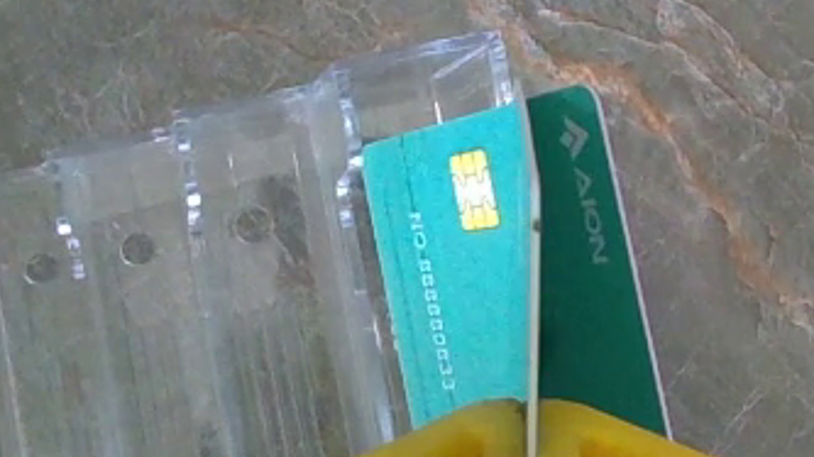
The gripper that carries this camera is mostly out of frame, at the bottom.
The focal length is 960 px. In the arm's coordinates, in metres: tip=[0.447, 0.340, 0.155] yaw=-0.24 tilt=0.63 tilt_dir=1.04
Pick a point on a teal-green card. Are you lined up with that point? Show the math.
Teal-green card: at (446, 270)
Going straight down, the gripper lands at: (489, 391)
Gap right in the image ≈ -0.006 m
Gap up in the image ≈ 0.016 m
Image right, in the arm's axes = (cos(yaw), sin(yaw)) = (cos(-0.24), sin(-0.24)) = (0.971, -0.238)
Image up, in the arm's axes = (-sin(yaw), cos(yaw)) = (0.238, 0.971)
Move = gap right × image right + gap up × image up = -0.006 × (0.971, -0.238) + 0.016 × (0.238, 0.971) = (-0.002, 0.017) m
Target = tip + move = (0.447, 0.340) + (-0.002, 0.017) = (0.445, 0.357) m
Length of the move = √((-0.002)² + 0.017²) = 0.017 m
Lined up (within 0.02 m)? 0.017 < 0.02, so yes
